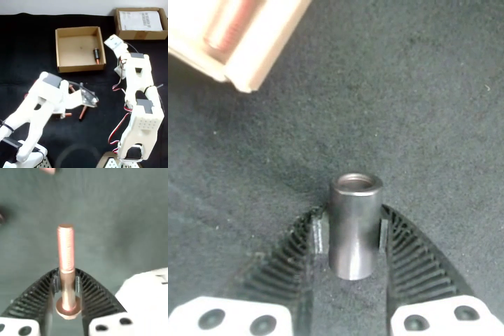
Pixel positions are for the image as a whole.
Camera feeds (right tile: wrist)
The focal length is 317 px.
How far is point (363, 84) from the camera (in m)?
0.14
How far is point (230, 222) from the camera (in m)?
0.14
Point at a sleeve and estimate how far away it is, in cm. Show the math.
Pixel: (356, 231)
Edge pixels: (349, 279), (357, 173)
Span in pixels = sqrt((357 - 349)^2 + (279 - 173)^2) = 106 px
Actual span ≈ 4.1 cm
Distance = focal length * actual span / span in pixels = 317 * 4.1 / 106 = 12.3 cm
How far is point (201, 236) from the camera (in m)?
0.14
